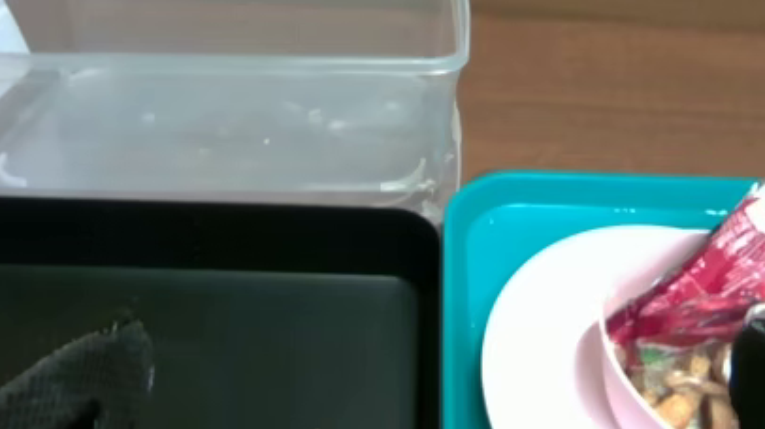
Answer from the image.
Query: How far ahead along the tool axis is the black tray at pixel column 279, row 294 from the TCP? Reply in plain English.
Result: In the gripper's forward direction, the gap from the tips to the black tray at pixel column 279, row 294 measures 17.1cm.
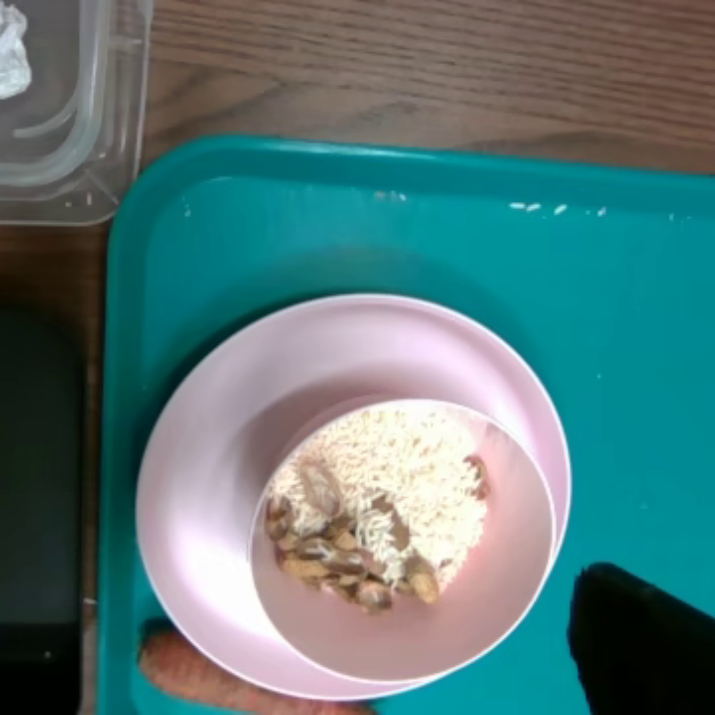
Query: How far ahead along the tool axis is the carrot at pixel column 177, row 668 from the TCP? Reply in plain English.
Result: In the gripper's forward direction, the gap from the tips to the carrot at pixel column 177, row 668 measures 12.4cm.
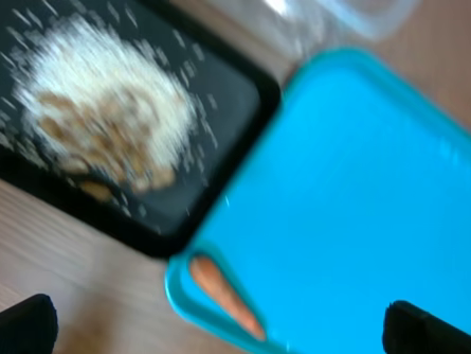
Query: How far ahead along the tool axis is the carrot at pixel column 210, row 279 from the TCP? Reply in plain English.
Result: In the gripper's forward direction, the gap from the tips to the carrot at pixel column 210, row 279 measures 19.9cm.
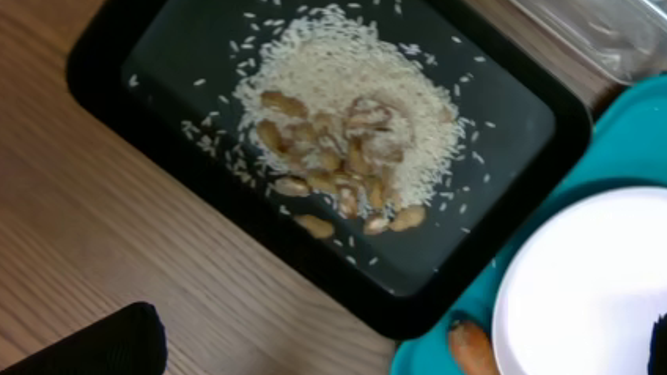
Query: How far ahead along the tool axis is the carrot at pixel column 472, row 353 from the TCP? Reply in plain English.
Result: In the gripper's forward direction, the gap from the tips to the carrot at pixel column 472, row 353 measures 17.0cm.
